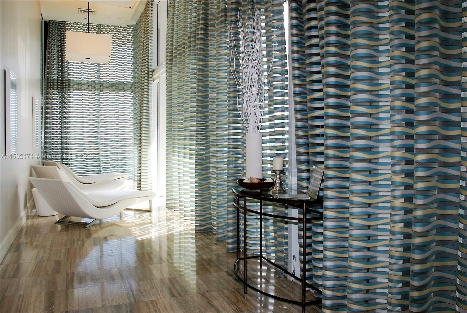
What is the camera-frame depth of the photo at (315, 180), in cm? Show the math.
Edges: (319, 166), (311, 197)
True size across the view ≈ 24.1 cm
Size in pixels = √((319 − 311)² + (197 − 166)²) = 32 px
Focal length ≈ 350 px
Distance = focal length × true size / size in pixels = 350 × 24.1 / 32 = 263.6 cm
